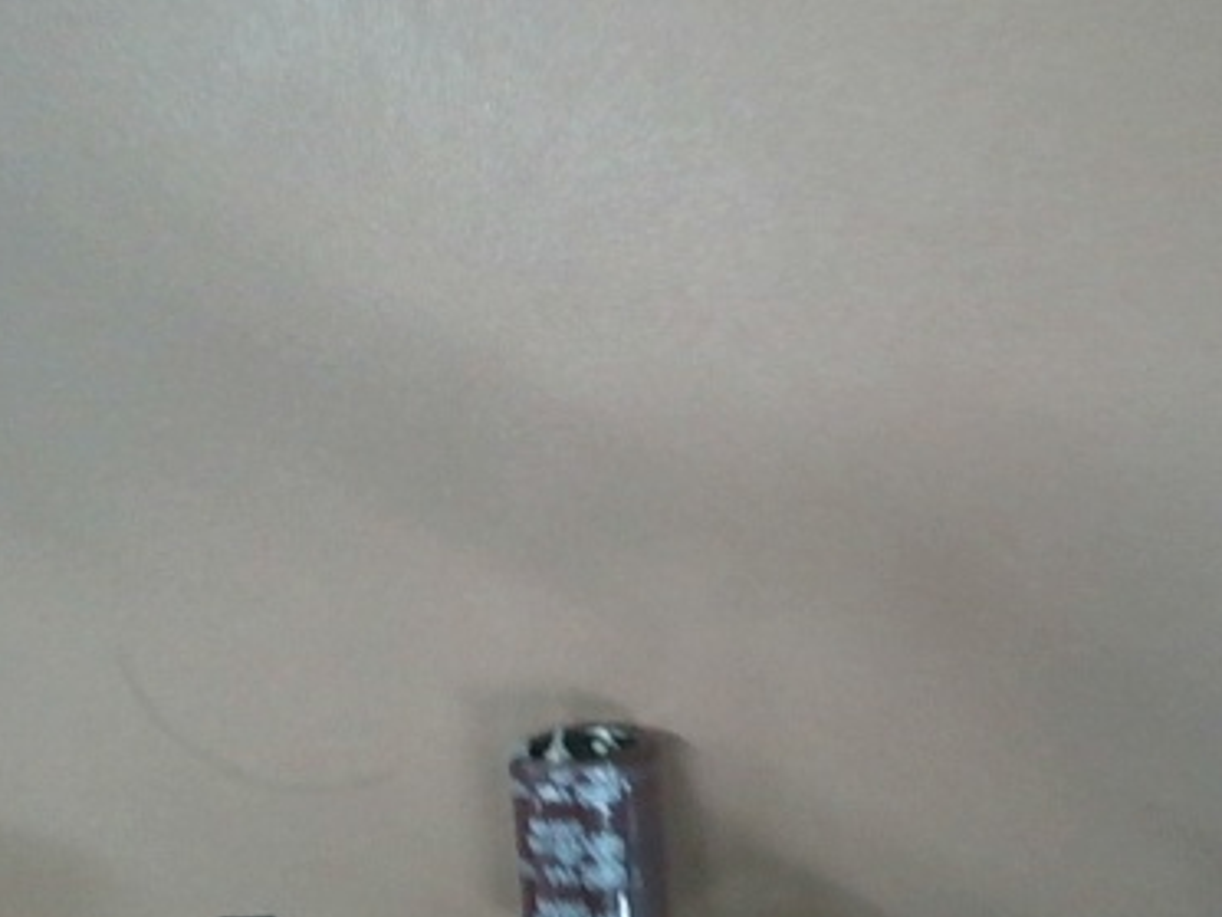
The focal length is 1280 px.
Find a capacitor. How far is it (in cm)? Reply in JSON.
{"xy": [583, 852], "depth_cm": 24.5}
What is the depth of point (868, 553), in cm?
25.9
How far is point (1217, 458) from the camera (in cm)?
25.0
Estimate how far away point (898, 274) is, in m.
0.251
